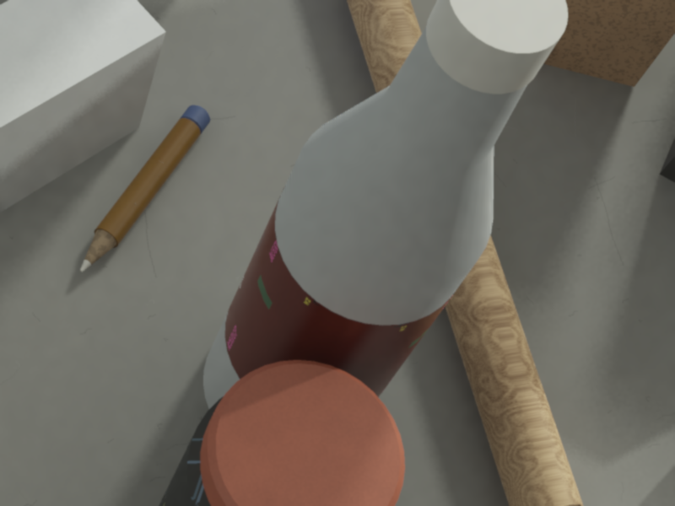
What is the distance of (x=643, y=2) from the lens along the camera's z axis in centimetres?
62.2

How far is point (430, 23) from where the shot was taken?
1.220 ft

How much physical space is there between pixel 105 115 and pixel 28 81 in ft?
0.16

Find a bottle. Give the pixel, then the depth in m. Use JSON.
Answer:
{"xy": [387, 203], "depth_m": 0.410}

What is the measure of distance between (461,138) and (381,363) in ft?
0.36

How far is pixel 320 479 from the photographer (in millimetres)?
435

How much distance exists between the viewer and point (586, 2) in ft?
2.05

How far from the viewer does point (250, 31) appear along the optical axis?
631 millimetres

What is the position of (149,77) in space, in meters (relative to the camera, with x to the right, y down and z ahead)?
(-0.069, -0.064, 0.563)

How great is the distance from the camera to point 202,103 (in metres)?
0.61

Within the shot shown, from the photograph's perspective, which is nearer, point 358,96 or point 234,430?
point 234,430

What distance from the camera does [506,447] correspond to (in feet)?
1.80

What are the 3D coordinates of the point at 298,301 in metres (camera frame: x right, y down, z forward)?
(-0.012, 0.014, 0.453)

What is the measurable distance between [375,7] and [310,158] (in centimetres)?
20.7

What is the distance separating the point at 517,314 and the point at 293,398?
156 millimetres

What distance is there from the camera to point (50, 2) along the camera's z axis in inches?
21.06

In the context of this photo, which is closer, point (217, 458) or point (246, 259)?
point (217, 458)

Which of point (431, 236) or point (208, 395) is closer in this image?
point (431, 236)
